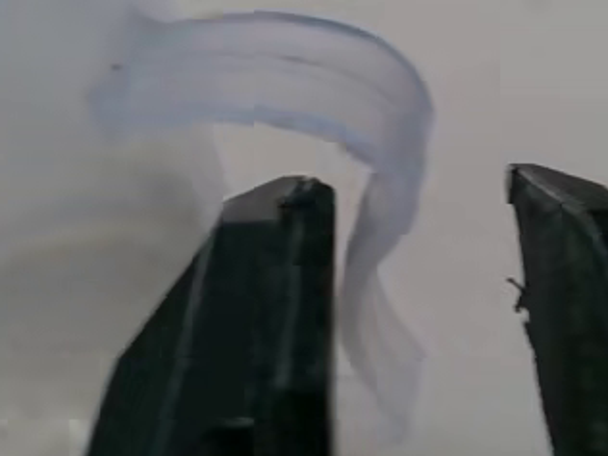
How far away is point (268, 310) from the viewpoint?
65 mm

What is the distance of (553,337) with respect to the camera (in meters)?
0.078

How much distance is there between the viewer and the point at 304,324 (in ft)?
0.218

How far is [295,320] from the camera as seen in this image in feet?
0.216

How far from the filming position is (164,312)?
0.069m

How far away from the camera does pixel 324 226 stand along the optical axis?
0.081 metres
